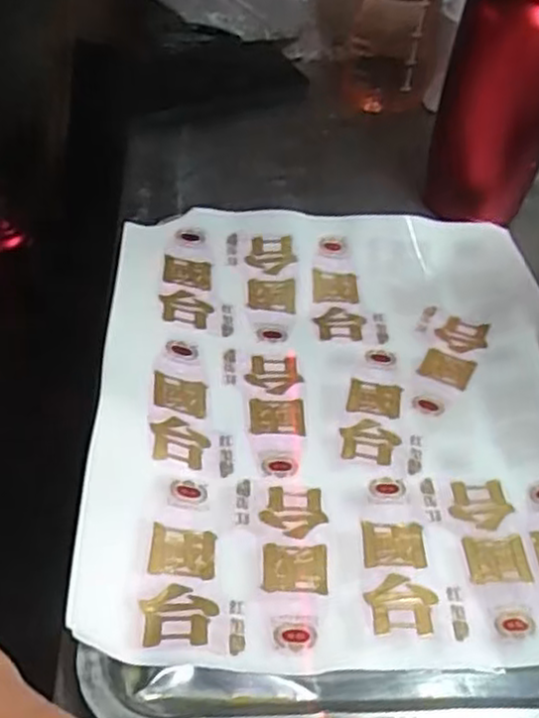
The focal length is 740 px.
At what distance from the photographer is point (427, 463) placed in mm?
395

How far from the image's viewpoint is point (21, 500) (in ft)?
3.247

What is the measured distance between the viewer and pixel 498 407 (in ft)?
1.379

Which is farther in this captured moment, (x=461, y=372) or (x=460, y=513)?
(x=461, y=372)

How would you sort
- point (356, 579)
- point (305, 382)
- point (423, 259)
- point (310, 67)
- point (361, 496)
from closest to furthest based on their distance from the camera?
point (356, 579) < point (361, 496) < point (305, 382) < point (423, 259) < point (310, 67)

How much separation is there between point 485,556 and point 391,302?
0.189 meters

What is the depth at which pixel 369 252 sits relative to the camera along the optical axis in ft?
1.665

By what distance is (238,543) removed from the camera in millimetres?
356

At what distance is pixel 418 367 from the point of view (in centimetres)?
44.5

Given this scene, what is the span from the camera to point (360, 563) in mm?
352

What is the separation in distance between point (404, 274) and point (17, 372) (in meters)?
0.620

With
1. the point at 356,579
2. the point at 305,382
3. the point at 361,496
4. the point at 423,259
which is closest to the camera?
the point at 356,579

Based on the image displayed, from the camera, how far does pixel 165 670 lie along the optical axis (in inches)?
11.96

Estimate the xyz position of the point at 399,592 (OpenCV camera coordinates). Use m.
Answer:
(0.061, 0.110, 0.341)

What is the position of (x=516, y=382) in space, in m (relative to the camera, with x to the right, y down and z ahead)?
(0.145, 0.014, 0.427)

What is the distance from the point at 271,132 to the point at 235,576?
457 mm

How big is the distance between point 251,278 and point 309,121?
251mm

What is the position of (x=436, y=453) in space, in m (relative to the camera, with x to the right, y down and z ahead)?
(0.092, 0.052, 0.400)

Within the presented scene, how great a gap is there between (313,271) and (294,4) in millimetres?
395

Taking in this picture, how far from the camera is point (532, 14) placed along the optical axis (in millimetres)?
464

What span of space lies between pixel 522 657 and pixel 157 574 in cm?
16.8

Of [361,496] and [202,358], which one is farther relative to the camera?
[202,358]

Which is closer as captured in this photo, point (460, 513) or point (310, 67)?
point (460, 513)
